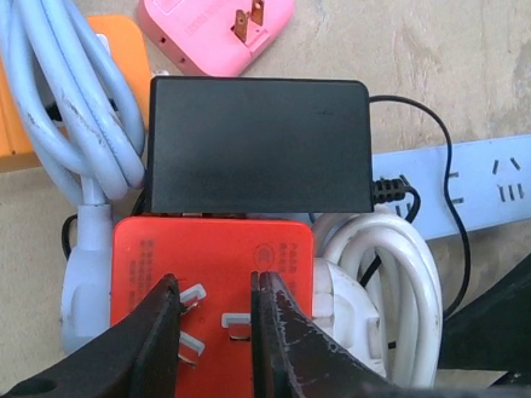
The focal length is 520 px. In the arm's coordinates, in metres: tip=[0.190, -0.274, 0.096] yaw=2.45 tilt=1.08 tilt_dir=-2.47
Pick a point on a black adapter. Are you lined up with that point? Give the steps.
Black adapter: pixel (260, 142)
Spot straight below the gripper: (220, 280)
Offset right in the picture ≈ 0.012 m
Offset up in the picture ≈ 0.044 m
Picture right, in the arm's axes = (cos(yaw), sin(yaw)) = (cos(2.45), sin(2.45)) = (-0.770, 0.638)
Picture up, in the arm's axes = (-sin(yaw), cos(yaw)) = (-0.638, -0.770)
Move = offset right × picture right + offset up × picture up = 0.012 × (-0.770, 0.638) + 0.044 × (-0.638, -0.770) = (-0.037, -0.026) m
New position = tip + move = (0.190, -0.274) + (-0.037, -0.026) = (0.153, -0.300) m
Length of the move = √((-0.037)² + (-0.026)²) = 0.045 m
Lined up (within 0.02 m)? 0.045 ≥ 0.02, so no
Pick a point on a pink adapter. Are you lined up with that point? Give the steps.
Pink adapter: pixel (217, 1)
Spot straight below the gripper: (220, 280)
Offset right in the picture ≈ 0.015 m
Offset up in the picture ≈ 0.126 m
Picture right, in the arm's axes = (cos(yaw), sin(yaw)) = (cos(2.45), sin(2.45)) = (-0.770, 0.638)
Picture up, in the arm's axes = (-sin(yaw), cos(yaw)) = (-0.638, -0.770)
Move = offset right × picture right + offset up × picture up = 0.015 × (-0.770, 0.638) + 0.126 × (-0.638, -0.770) = (-0.092, -0.087) m
New position = tip + move = (0.190, -0.274) + (-0.092, -0.087) = (0.098, -0.361) m
Length of the move = √((-0.092)² + (-0.087)²) = 0.127 m
Lined up (within 0.02 m)? 0.127 ≥ 0.02, so no
